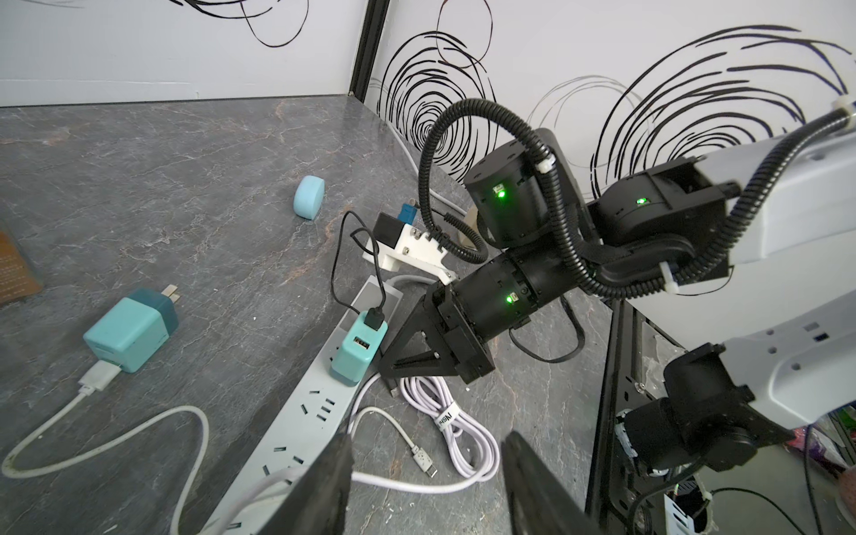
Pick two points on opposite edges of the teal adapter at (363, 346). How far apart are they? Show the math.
Actual size: about 2.5 cm
Edge pixels: (345, 337), (375, 353)
Apparent size = sqrt((375 - 345)^2 + (353 - 337)^2) = 34 px
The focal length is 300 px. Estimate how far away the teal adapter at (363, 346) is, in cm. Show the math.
Distance = focal length * actual size / apparent size = 300 * 2.5 / 34 = 22.1 cm
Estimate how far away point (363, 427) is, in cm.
26.5
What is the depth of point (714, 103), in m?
0.435
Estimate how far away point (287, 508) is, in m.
0.064
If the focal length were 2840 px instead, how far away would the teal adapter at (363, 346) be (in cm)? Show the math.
Distance = focal length * actual size / apparent size = 2840 * 2.5 / 34 = 208.8 cm
